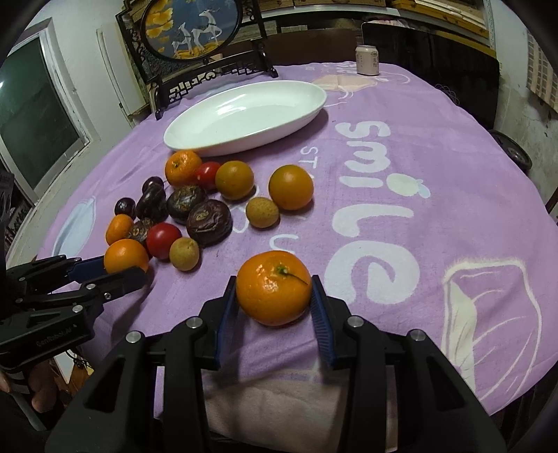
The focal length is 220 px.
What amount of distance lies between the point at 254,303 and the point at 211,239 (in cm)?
8.0

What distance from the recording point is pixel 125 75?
0.959 m

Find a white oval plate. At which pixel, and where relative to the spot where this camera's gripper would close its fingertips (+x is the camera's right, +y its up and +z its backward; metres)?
(195, 128), offset (-0.143, 0.210, -0.201)

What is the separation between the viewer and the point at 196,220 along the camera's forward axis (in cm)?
16.7

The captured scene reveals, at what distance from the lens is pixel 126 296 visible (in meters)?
0.149

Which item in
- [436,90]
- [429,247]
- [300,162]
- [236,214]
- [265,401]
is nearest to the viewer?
[265,401]

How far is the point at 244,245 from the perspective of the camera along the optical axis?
16.7 cm

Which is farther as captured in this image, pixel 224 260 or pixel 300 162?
pixel 300 162

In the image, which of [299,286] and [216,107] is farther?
[216,107]

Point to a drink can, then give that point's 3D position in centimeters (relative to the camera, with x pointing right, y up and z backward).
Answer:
[366, 59], at (24.0, 44.5, -40.0)

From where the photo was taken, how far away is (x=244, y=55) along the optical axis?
1.672 ft

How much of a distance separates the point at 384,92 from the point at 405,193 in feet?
0.975

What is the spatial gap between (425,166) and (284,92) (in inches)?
11.25

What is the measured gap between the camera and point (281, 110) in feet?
1.012

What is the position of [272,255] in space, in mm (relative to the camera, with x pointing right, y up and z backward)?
(-2, -15, -116)

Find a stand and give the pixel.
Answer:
(195, 31)

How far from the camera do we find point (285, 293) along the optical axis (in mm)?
102

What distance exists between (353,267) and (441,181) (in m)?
0.136

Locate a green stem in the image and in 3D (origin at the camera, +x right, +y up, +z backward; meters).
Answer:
(282,270), at (0.003, -0.022, -0.107)

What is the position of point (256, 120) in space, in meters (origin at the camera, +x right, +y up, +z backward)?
(-0.030, 0.167, -0.302)

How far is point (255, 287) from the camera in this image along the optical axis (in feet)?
0.341
